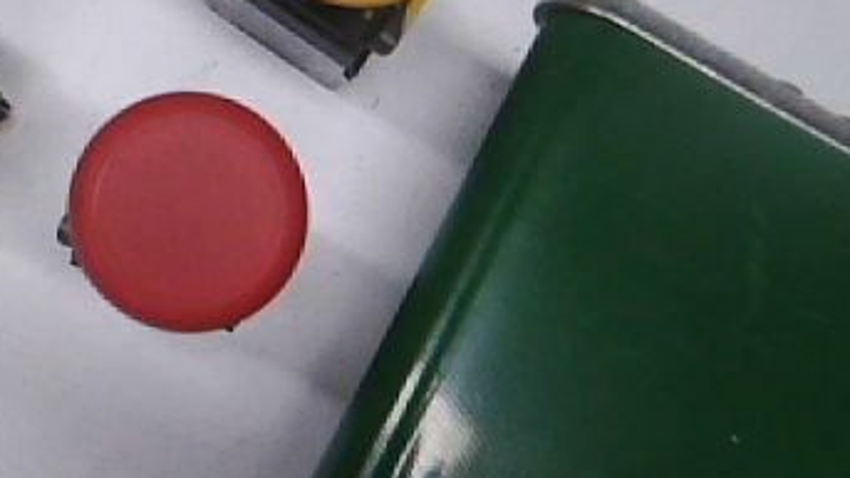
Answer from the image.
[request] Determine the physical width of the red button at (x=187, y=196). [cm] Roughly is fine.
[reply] It's about 4 centimeters across.
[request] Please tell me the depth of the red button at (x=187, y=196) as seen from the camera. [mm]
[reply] 193 millimeters or so.
